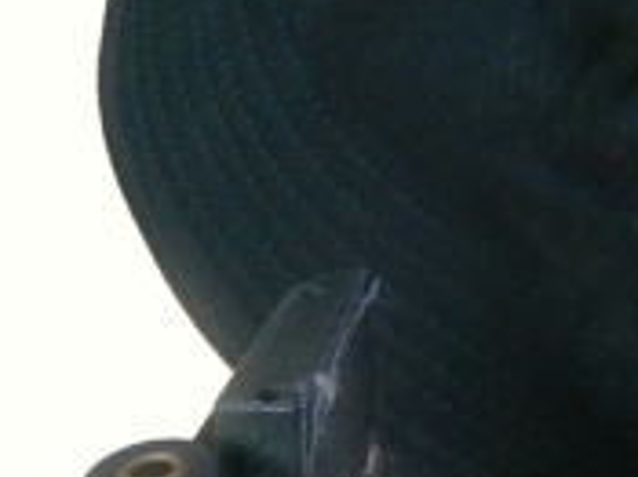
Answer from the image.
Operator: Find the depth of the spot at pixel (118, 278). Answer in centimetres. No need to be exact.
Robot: 21cm
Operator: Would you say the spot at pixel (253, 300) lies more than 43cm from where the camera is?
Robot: No
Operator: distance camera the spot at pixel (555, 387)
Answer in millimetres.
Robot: 160mm
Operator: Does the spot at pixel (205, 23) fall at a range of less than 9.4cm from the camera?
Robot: No
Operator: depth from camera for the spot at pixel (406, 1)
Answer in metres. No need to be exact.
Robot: 0.20m
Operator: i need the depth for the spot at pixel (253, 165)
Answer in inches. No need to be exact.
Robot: 8in
